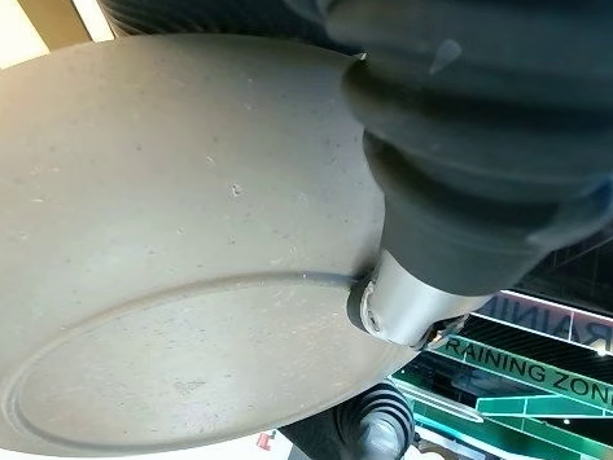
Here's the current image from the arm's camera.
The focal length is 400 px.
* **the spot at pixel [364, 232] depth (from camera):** 100 millimeters.
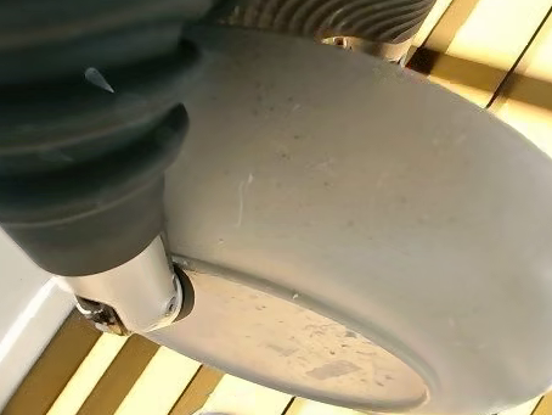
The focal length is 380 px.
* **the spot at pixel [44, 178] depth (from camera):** 62 millimeters.
